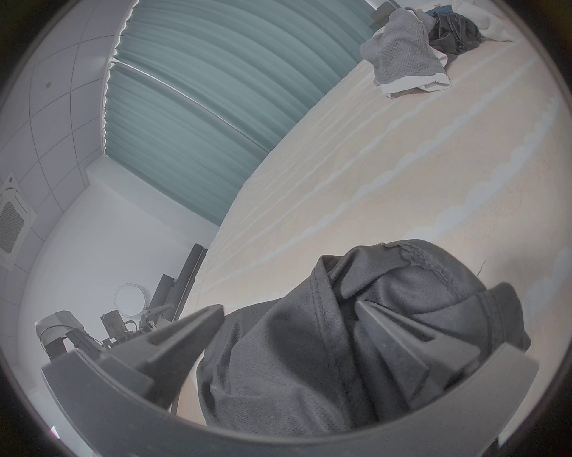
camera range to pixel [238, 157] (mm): 1614
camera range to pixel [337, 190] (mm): 197
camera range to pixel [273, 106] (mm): 1181
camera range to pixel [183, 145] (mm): 1498
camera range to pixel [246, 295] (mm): 249
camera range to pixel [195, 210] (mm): 2330
